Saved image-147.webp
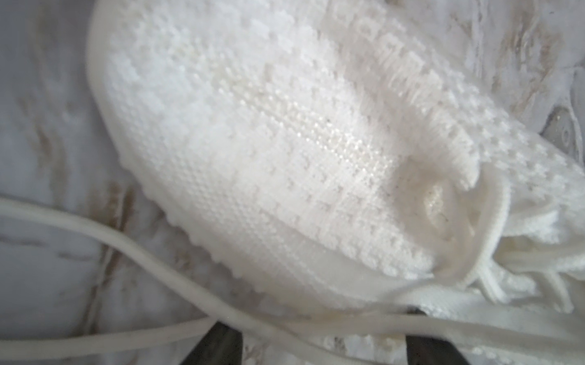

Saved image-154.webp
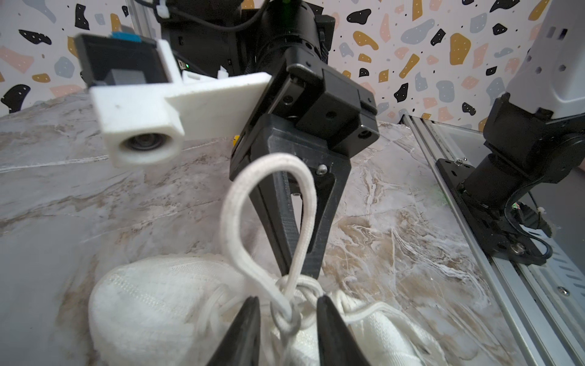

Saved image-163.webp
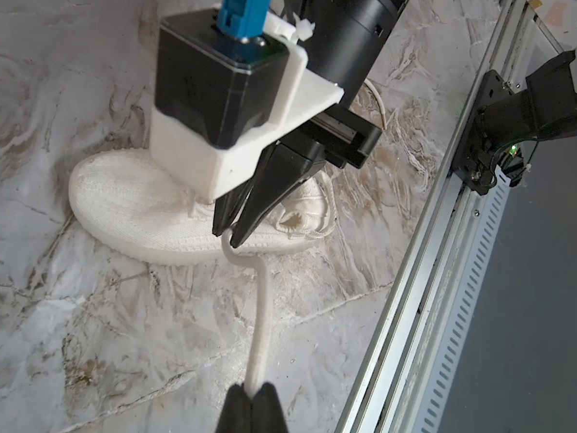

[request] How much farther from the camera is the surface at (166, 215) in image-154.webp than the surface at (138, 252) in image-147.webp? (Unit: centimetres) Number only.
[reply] 13.3
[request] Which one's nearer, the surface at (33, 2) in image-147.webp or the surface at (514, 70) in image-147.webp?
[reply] surface at (33, 2) in image-147.webp
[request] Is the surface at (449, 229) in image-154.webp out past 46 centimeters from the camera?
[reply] No.
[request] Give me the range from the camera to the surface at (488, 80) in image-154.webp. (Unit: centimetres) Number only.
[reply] 49.4
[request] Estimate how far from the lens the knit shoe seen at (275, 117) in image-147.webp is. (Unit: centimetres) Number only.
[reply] 5.8
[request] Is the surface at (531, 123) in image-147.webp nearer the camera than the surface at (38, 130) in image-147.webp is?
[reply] No.
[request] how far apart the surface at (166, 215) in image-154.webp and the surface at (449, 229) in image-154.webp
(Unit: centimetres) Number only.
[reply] 36.0
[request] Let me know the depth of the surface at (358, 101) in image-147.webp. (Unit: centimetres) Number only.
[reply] 6.0
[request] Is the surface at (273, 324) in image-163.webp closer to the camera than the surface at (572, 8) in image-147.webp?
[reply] No.
